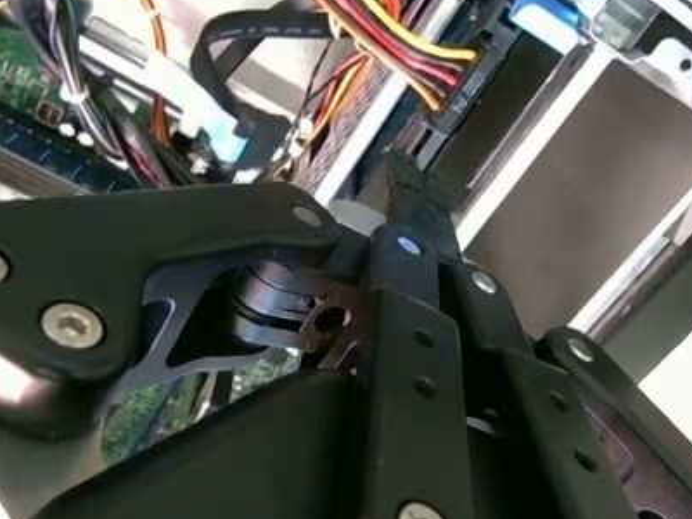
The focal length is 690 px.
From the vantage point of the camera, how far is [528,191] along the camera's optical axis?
0.312m

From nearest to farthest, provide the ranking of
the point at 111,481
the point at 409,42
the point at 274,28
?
the point at 111,481, the point at 409,42, the point at 274,28

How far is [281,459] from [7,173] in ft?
0.973

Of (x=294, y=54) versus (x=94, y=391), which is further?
(x=294, y=54)

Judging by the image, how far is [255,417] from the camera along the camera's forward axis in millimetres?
76

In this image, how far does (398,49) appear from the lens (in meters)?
0.169

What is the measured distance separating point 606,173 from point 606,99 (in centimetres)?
4.3

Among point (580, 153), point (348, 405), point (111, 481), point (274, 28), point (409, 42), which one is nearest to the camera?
point (111, 481)

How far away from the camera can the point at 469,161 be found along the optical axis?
0.186 m

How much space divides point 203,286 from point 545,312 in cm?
18.0

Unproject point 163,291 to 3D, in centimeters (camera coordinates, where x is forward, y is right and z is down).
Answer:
(9.2, -2.4, 0.4)

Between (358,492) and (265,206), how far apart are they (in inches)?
2.22

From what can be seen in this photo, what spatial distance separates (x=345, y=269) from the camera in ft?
0.396

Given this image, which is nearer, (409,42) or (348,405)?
(348,405)

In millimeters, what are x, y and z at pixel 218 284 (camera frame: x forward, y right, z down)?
(109, -20, 4)

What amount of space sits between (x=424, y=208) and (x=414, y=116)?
4.7 centimetres

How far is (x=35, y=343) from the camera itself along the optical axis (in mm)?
68

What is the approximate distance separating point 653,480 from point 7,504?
3.34 inches

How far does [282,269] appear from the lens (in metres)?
0.111

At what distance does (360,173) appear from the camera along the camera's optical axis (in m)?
0.195

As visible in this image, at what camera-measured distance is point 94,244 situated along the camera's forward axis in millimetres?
84

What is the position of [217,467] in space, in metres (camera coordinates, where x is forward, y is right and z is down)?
(0.068, -0.013, 0.021)

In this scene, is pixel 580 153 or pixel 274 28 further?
pixel 580 153
